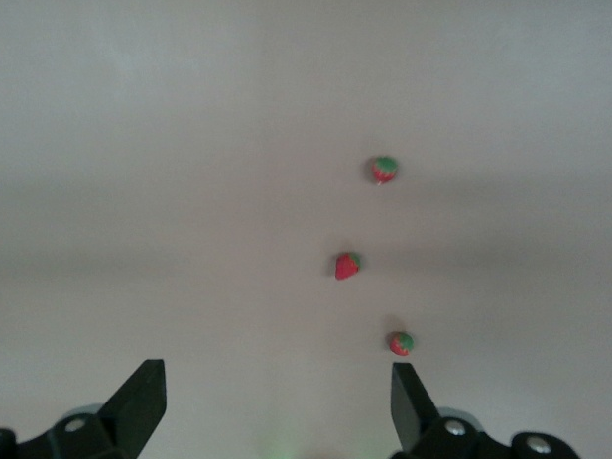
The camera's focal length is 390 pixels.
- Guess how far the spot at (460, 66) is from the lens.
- 17.9 inches
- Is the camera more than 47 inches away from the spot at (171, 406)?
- no
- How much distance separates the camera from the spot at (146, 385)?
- 5.1 inches
